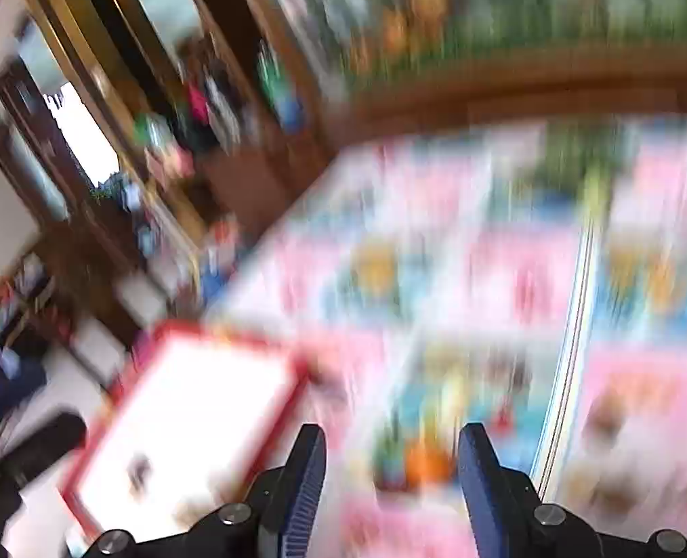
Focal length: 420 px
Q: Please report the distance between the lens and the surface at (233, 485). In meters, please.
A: Its depth is about 0.292 m.
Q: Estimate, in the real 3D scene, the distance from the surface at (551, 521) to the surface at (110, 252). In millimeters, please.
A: Roughly 3921 mm in a straight line.
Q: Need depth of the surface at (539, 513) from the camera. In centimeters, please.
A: Roughly 6.7 cm.
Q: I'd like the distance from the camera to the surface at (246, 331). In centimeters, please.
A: 50.0 cm.
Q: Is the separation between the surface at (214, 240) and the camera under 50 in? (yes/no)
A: No.
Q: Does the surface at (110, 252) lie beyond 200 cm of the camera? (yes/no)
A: Yes.
